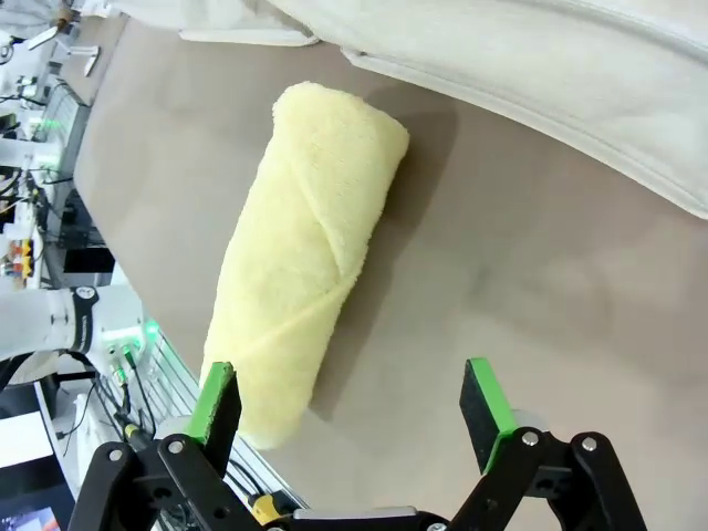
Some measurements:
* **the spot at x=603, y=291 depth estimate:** 0.179 m
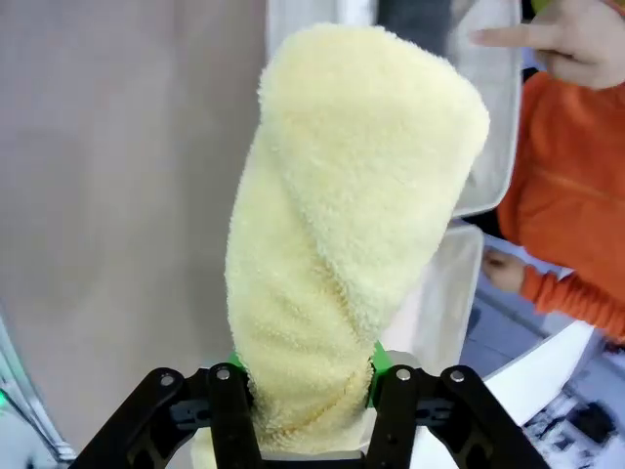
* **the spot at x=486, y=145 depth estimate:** 0.348 m
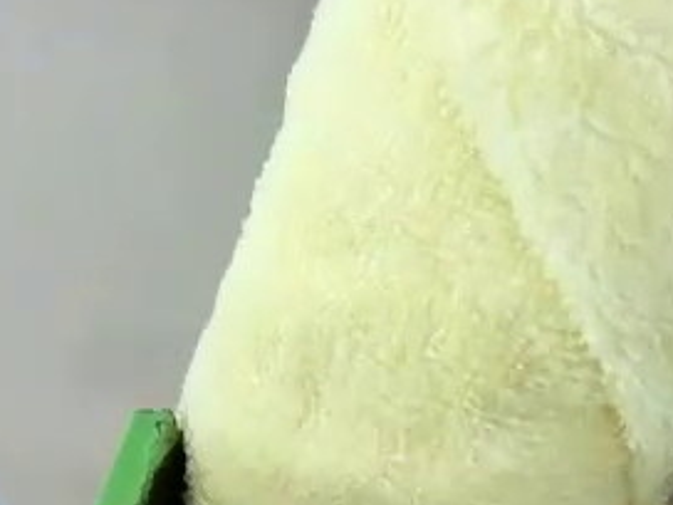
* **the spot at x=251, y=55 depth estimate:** 0.213 m
